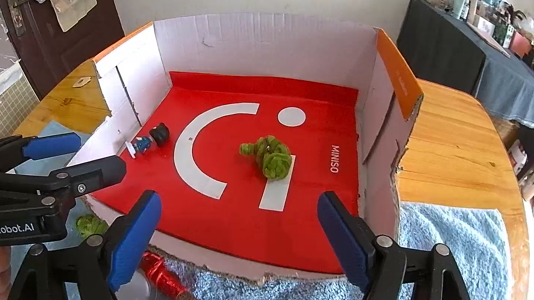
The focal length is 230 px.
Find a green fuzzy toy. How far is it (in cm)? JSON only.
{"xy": [273, 155], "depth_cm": 19.2}
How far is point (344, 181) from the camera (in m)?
0.189
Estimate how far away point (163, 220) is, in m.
0.181
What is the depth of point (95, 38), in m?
1.211
